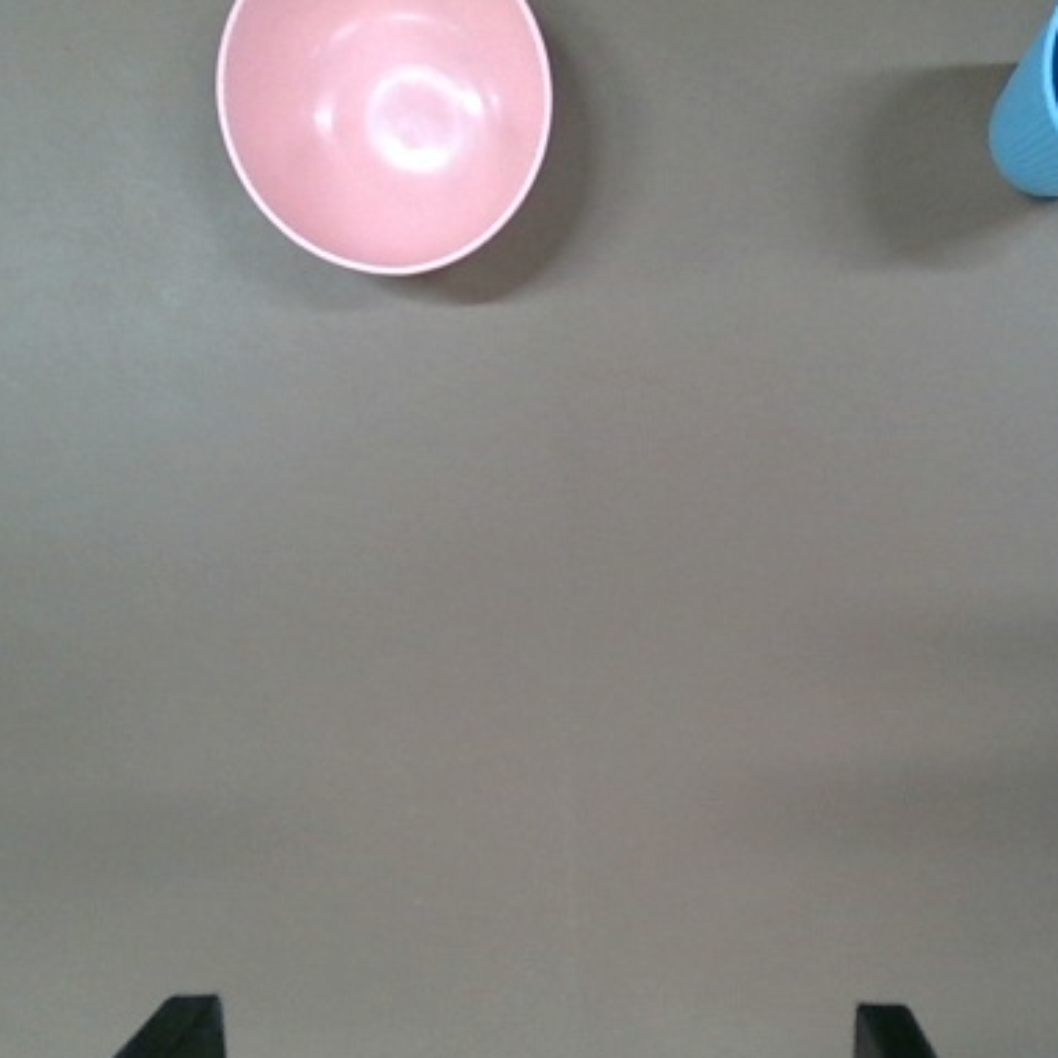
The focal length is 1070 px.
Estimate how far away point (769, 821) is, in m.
0.543
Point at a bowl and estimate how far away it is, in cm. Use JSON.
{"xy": [382, 95], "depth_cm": 46.3}
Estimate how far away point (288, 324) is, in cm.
49.9
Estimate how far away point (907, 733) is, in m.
0.531
